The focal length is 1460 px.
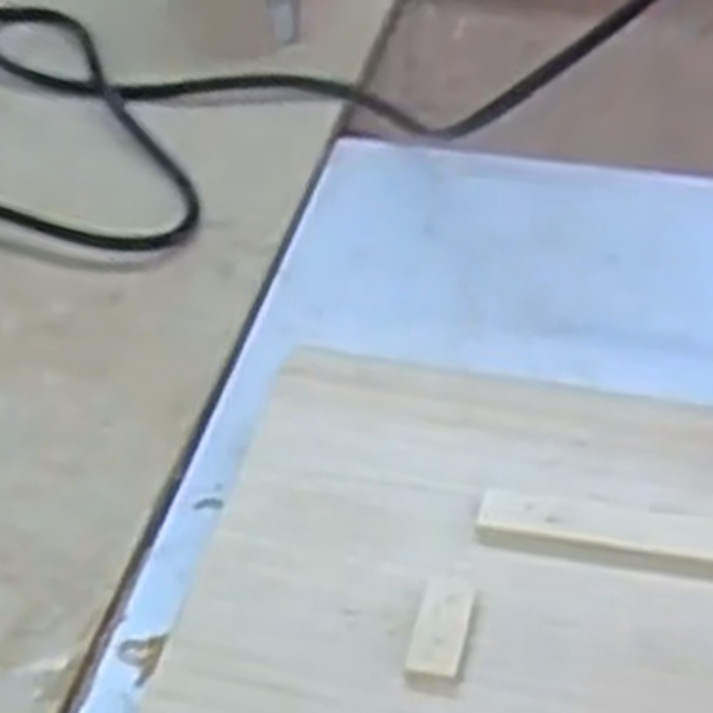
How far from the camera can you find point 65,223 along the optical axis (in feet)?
2.052

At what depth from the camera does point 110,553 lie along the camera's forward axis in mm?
499

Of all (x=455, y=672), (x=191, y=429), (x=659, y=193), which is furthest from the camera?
(x=659, y=193)

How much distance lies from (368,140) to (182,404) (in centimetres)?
17.6

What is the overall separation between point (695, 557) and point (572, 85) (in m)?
0.291

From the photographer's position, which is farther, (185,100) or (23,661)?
(185,100)

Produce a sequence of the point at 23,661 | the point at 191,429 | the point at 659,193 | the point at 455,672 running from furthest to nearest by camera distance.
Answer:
the point at 659,193 → the point at 191,429 → the point at 23,661 → the point at 455,672

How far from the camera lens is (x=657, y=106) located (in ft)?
2.174

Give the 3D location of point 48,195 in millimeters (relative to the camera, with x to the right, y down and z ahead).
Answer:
(-132, -69, 638)

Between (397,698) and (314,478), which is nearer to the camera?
(397,698)

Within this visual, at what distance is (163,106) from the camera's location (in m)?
0.667

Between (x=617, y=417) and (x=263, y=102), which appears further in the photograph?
(x=263, y=102)

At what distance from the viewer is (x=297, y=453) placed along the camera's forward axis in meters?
0.482

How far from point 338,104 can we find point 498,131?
74 mm

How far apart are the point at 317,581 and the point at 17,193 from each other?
0.889 ft

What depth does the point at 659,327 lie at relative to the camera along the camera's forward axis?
567mm

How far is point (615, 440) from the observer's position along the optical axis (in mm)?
478

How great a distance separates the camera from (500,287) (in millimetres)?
592

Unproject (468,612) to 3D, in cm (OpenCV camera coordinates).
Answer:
(3.4, 7.7, 43.4)

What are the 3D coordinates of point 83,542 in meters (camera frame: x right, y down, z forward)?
(-0.094, 0.064, 0.501)

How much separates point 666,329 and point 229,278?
0.174 metres

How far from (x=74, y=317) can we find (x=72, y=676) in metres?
0.171

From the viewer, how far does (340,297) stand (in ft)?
1.928
